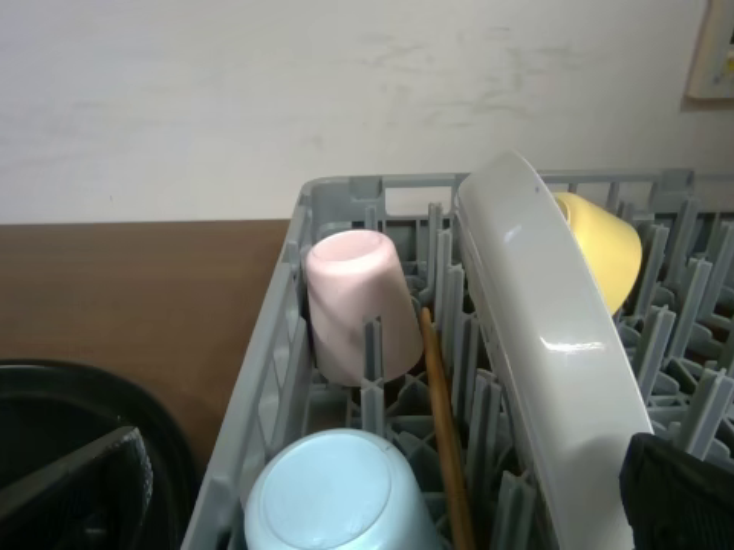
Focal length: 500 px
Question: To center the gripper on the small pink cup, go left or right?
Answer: left

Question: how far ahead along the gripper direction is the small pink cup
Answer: about 0.196 m

